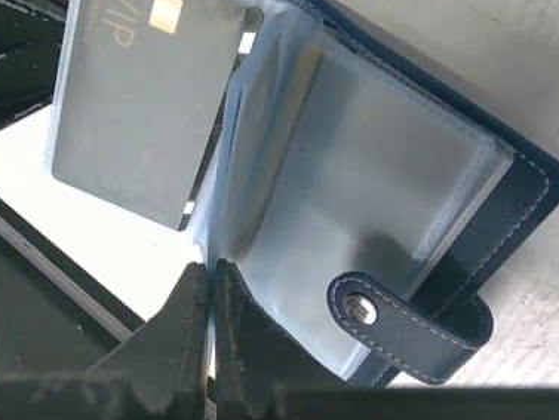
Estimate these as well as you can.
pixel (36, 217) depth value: 11.4 in.
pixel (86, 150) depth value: 7.8 in.
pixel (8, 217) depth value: 12.1 in.
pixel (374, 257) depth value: 7.3 in.
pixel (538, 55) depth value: 6.2 in.
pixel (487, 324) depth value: 6.9 in.
